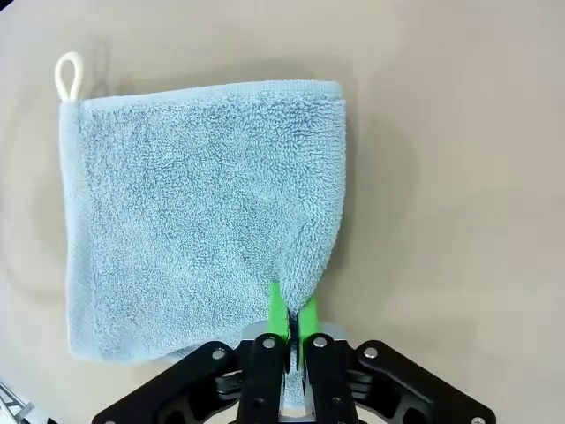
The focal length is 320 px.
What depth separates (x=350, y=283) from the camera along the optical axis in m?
0.16

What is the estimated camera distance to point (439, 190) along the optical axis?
0.14 metres

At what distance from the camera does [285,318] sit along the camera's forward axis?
12.1 centimetres

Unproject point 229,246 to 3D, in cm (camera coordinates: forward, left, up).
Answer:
(14.7, 2.6, -1.3)

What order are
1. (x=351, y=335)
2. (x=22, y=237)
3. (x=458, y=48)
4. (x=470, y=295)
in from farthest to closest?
(x=22, y=237), (x=351, y=335), (x=470, y=295), (x=458, y=48)

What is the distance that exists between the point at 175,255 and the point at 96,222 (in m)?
0.05

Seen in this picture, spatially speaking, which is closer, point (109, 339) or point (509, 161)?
point (509, 161)

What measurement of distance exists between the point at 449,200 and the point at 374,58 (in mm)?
74

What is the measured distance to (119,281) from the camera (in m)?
0.16

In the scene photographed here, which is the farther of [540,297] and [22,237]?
[22,237]

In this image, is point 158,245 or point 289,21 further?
point 158,245

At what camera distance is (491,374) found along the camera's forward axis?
0.16 metres

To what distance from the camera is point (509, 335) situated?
146 millimetres

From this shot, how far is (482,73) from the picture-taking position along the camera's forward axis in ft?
0.38

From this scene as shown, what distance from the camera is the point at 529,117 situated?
0.377ft

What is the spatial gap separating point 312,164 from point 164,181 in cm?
7.2

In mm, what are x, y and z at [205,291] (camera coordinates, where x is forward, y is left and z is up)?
(155, 40, -36)

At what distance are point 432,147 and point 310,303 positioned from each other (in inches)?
3.46

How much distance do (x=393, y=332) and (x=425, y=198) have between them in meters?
0.08

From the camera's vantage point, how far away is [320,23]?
5.08 inches

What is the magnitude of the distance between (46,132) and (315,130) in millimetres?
207

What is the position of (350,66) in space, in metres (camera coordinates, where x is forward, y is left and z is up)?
(0.132, -0.030, 0.069)

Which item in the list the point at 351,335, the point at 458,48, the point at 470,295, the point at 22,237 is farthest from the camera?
the point at 22,237
